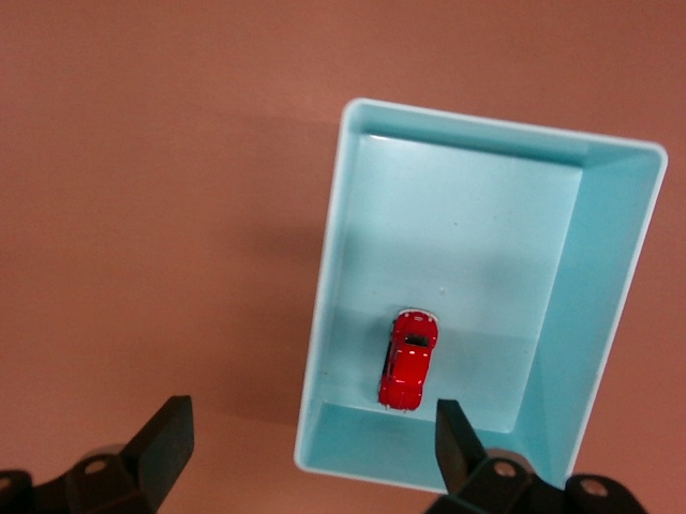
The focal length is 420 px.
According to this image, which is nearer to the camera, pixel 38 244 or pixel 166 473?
pixel 166 473

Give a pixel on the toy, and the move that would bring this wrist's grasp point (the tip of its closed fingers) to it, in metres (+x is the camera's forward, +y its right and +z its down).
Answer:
(408, 360), offset (0.244, 0.073, 0.040)

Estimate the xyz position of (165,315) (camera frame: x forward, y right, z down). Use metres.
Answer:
(0.455, -0.198, 0.062)

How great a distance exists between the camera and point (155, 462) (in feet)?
0.396

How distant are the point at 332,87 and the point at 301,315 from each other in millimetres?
234

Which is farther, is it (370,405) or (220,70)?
(370,405)

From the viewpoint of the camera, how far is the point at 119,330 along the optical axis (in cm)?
46.2

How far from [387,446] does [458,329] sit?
0.139 meters

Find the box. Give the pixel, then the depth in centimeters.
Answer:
[600,277], 35.3 centimeters

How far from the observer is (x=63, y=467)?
0.502 m

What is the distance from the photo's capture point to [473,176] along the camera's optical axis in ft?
1.336

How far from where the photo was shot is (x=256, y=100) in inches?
15.96

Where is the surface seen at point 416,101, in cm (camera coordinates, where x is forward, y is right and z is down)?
(39.7, 6.8, -15.1)

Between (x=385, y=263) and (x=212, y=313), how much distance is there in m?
0.194

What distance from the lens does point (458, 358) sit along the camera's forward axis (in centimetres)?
44.6

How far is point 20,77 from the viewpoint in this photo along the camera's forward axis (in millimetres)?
413

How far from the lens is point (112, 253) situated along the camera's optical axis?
0.444 meters

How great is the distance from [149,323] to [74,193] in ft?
0.522

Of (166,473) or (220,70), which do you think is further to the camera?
(220,70)
